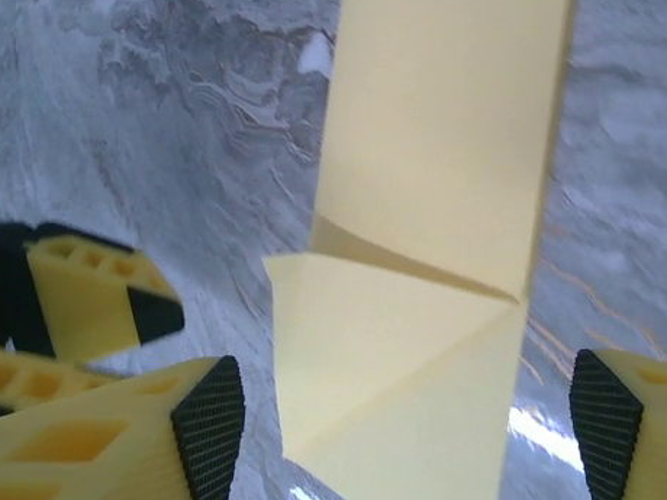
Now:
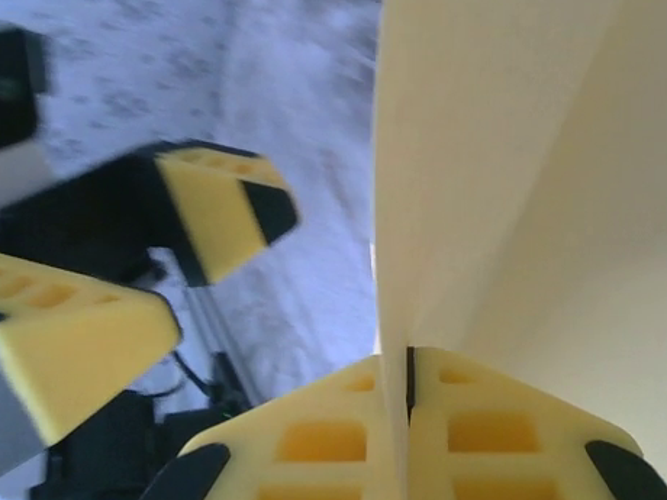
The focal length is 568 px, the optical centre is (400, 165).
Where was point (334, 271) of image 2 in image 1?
hidden
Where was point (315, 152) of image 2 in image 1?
[82, 143]
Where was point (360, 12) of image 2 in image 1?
out of view
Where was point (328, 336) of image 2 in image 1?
hidden
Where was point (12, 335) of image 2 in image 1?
out of view
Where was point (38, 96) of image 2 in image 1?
out of view
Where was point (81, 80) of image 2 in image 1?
out of view
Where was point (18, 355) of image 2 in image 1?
out of view
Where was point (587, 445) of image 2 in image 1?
on the gripper
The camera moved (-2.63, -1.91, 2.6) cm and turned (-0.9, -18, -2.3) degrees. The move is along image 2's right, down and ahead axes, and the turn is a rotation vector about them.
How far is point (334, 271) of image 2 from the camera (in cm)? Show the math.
In image 1: hidden, so can't triangulate
Estimated depth ≈ 36.8 cm
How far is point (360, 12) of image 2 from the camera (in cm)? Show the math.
In image 1: out of view, so can't triangulate
Estimated depth ≈ 36.2 cm
